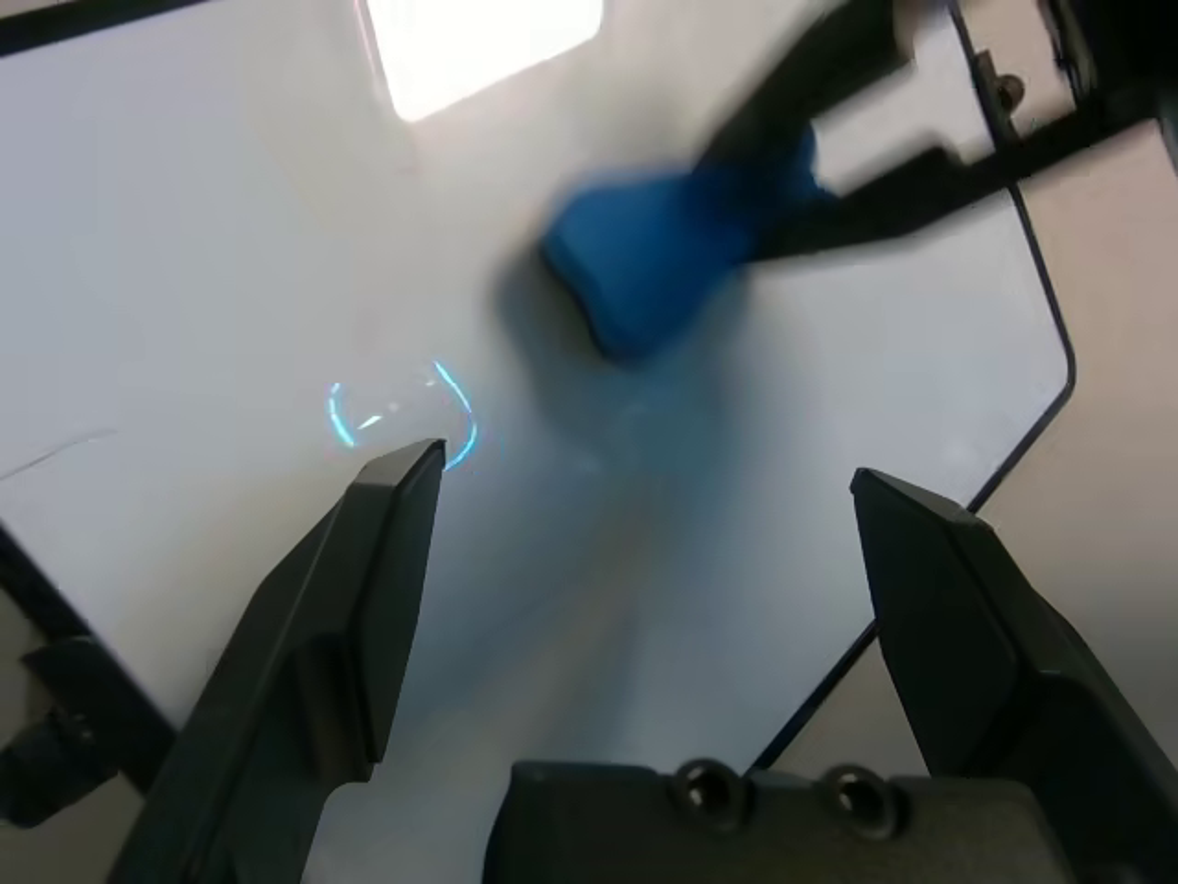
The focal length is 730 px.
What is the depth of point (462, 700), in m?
0.15
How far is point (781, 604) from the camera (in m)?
0.20
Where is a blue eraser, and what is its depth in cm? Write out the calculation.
Pixel: (645, 247)
Opposite edges: (575, 297), (814, 151)
Span in pixels = sqrt((814 - 575)^2 + (297 - 151)^2) = 280 px
Actual span: about 6.6 cm
Distance from the camera = focal length * actual span / span in pixels = 730 * 6.6 / 280 = 17.2 cm
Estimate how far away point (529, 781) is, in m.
0.06
